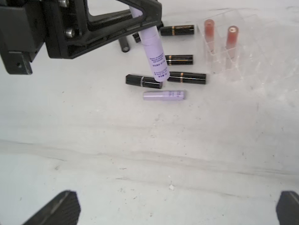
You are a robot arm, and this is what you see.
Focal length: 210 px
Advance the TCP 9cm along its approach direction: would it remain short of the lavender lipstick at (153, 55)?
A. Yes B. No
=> A
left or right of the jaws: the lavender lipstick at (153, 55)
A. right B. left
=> B
